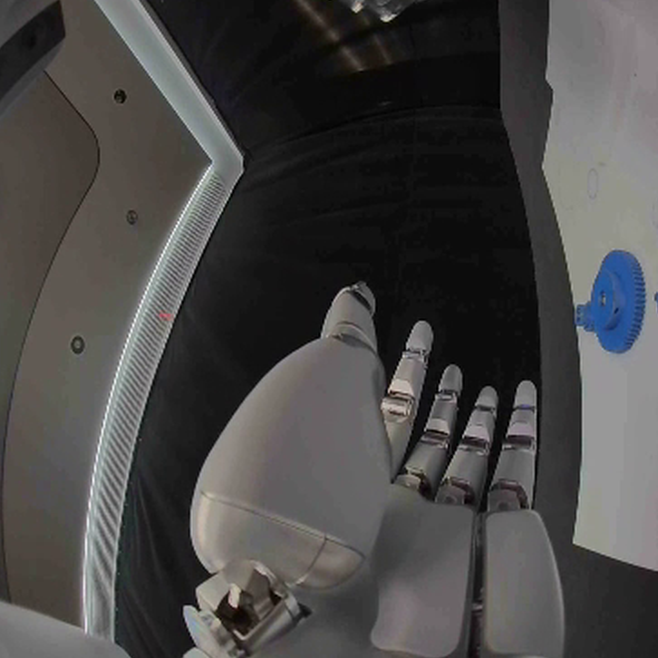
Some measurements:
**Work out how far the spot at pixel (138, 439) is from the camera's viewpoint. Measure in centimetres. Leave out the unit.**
108.4

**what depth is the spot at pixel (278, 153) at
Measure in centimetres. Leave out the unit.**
143.2

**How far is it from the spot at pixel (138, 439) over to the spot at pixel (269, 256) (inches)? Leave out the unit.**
43.7

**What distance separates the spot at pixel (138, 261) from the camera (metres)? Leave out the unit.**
1.136

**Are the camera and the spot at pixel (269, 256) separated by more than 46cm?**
yes

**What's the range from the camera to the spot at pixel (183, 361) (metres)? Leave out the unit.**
1.089

